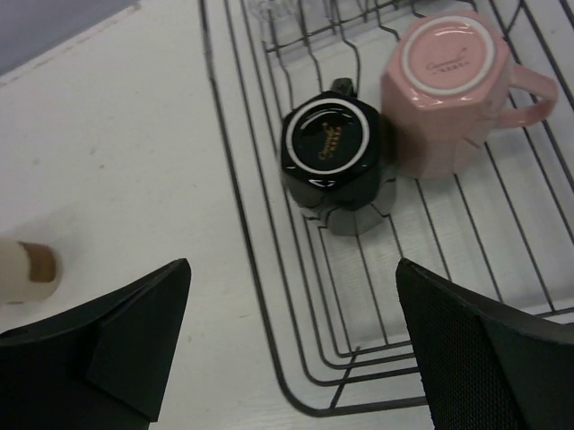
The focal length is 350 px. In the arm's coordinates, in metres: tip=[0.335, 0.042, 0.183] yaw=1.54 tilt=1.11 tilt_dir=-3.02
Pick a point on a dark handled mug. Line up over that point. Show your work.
Dark handled mug: pixel (332, 148)
Going straight down, the gripper lands at: (348, 280)
Offset right in the picture: about 0.012 m (measured in the arm's xy plane; from this camera angle, the point appears left of the landing spot)
Offset up in the picture: about 0.067 m
Picture right, in the arm's axes = (cos(yaw), sin(yaw)) = (cos(1.54), sin(1.54)) = (0.031, 1.000)
Picture up, in the arm's axes = (-sin(yaw), cos(yaw)) = (-1.000, 0.031)
Move = offset right * picture right + offset up * picture up = 0.012 * (0.031, 1.000) + 0.067 * (-1.000, 0.031) = (-0.067, 0.014) m
Goal = tip + move = (0.335, 0.042) + (-0.067, 0.014) = (0.268, 0.056) m
Distance to move = sqrt((-0.067)^2 + 0.014^2) = 0.068 m
Lined up already (within 0.02 m)? 0.068 >= 0.02, so no
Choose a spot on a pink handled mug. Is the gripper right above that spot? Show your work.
Pink handled mug: pixel (446, 81)
Going straight down, the gripper lands at: (348, 280)
Offset right in the picture: about 0.074 m
Offset up in the picture: about 0.099 m
Picture right, in the arm's axes = (cos(yaw), sin(yaw)) = (cos(1.54), sin(1.54)) = (0.031, 1.000)
Picture up, in the arm's axes = (-sin(yaw), cos(yaw)) = (-1.000, 0.031)
Move = offset right * picture right + offset up * picture up = 0.074 * (0.031, 1.000) + 0.099 * (-1.000, 0.031) = (-0.097, 0.077) m
Goal = tip + move = (0.335, 0.042) + (-0.097, 0.077) = (0.238, 0.119) m
Distance to move = sqrt((-0.097)^2 + 0.077^2) = 0.124 m
Lined up (within 0.02 m)? 0.124 >= 0.02, so no
